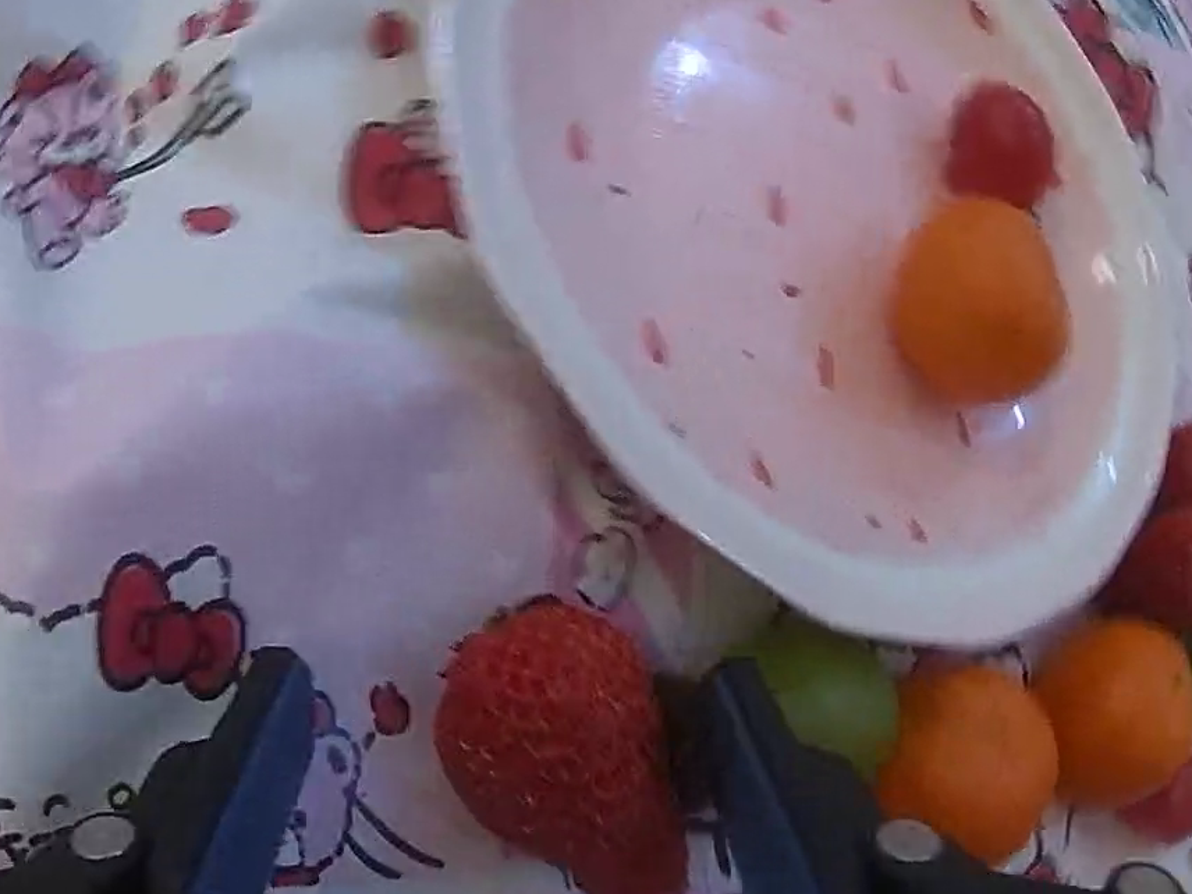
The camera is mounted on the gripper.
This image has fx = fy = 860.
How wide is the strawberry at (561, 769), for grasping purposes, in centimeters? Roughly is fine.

Best guess: 3 cm.

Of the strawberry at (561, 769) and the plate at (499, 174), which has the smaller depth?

the strawberry

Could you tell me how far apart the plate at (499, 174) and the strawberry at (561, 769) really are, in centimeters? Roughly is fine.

Roughly 9 cm in a straight line.

